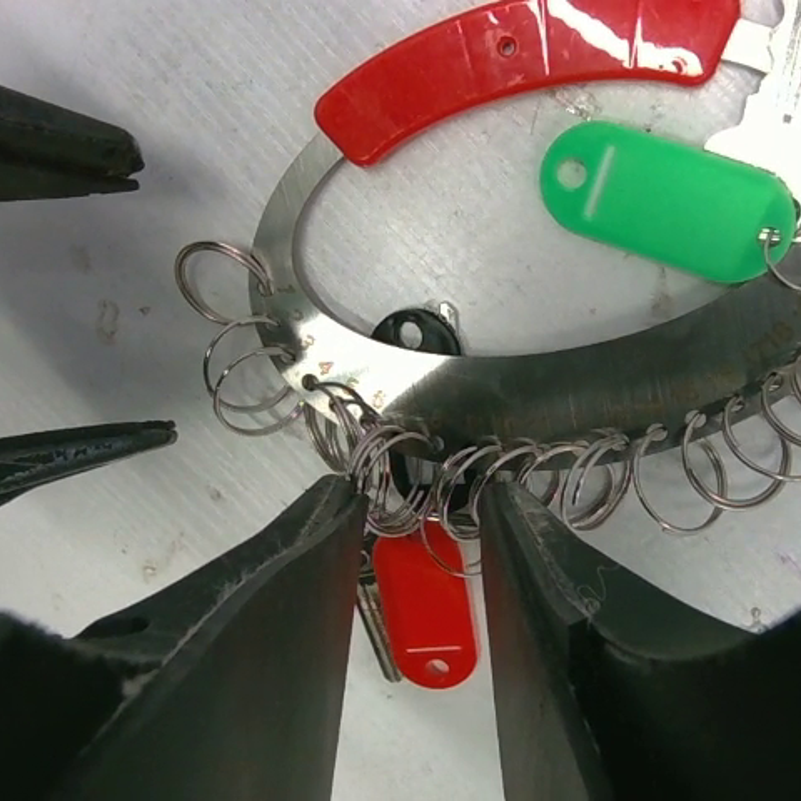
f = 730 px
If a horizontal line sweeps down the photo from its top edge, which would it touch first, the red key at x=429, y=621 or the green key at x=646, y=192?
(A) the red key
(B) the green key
B
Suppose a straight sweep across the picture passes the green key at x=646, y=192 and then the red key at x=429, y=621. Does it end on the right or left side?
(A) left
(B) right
A
